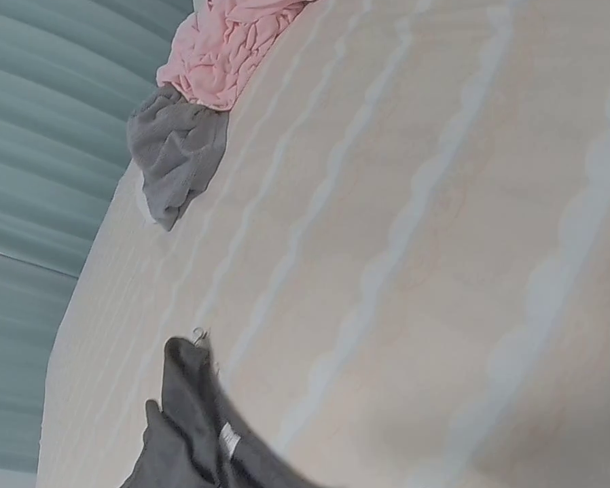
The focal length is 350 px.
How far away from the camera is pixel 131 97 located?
143.0 cm

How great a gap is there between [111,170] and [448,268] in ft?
5.447

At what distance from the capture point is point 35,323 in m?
1.513

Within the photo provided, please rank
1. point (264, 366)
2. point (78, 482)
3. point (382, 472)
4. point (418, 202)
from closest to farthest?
point (382, 472), point (418, 202), point (264, 366), point (78, 482)

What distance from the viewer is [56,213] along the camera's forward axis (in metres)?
1.394

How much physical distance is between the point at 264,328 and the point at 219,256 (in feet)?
0.366

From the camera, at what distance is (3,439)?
154.6cm

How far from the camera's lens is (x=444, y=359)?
132 millimetres

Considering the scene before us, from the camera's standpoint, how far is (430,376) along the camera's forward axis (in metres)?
0.133

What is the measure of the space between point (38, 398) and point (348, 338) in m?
2.368

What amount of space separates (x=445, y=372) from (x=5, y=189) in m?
1.772

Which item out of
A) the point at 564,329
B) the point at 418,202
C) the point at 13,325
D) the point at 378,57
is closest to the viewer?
the point at 564,329

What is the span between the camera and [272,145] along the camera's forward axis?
0.322m

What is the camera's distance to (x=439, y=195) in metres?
0.170

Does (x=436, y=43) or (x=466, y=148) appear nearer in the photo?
(x=466, y=148)

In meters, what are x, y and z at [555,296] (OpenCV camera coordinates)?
(0.089, 0.014, 0.113)

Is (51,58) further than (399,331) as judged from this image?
Yes

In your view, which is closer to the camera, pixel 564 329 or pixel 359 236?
pixel 564 329

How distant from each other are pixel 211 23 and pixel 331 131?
0.336 metres

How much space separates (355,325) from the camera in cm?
17.3

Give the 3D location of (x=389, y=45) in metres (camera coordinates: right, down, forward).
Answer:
(0.064, -0.146, 0.252)

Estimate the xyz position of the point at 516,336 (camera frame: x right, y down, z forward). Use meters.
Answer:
(0.077, 0.029, 0.116)

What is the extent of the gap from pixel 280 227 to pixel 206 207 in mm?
155
